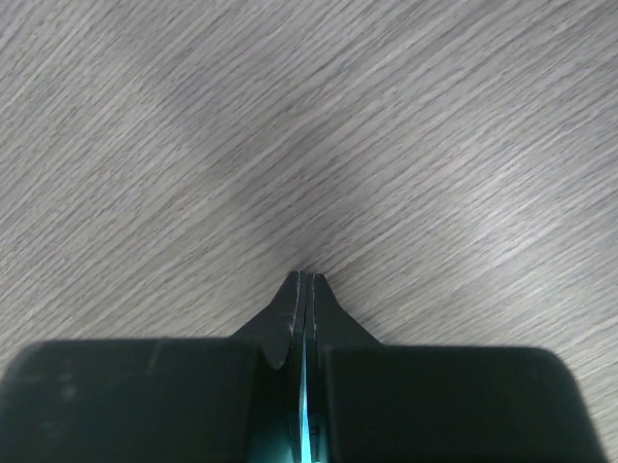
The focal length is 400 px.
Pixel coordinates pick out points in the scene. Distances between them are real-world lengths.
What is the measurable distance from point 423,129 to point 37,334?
180 mm

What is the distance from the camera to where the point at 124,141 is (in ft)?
0.497

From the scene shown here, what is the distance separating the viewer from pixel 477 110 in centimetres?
13.2

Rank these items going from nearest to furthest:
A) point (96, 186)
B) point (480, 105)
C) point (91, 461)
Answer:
1. point (91, 461)
2. point (480, 105)
3. point (96, 186)

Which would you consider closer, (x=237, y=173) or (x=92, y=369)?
(x=92, y=369)

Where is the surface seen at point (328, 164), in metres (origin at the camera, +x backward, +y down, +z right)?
(-0.142, -0.024, 0.007)

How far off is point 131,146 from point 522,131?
0.453 feet

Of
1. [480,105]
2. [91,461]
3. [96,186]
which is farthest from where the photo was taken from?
[96,186]

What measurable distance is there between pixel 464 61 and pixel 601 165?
5.6 cm

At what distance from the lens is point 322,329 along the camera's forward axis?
0.299 feet

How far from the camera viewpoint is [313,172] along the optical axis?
14.3 centimetres

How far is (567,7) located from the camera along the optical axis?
123 mm

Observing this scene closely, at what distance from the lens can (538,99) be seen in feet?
0.422

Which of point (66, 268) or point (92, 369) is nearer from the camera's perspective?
point (92, 369)

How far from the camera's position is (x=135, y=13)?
0.143 m

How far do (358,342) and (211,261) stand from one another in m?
0.087

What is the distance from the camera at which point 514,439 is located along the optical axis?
30mm

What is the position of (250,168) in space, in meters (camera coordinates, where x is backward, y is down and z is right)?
(-0.146, -0.023, -0.021)

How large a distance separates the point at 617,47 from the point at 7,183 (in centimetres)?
22.4

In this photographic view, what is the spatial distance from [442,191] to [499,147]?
0.075 feet

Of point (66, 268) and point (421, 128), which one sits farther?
point (66, 268)

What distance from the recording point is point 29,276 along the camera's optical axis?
0.169 meters

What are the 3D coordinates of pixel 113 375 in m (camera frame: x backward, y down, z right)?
(-0.033, 0.012, -0.016)
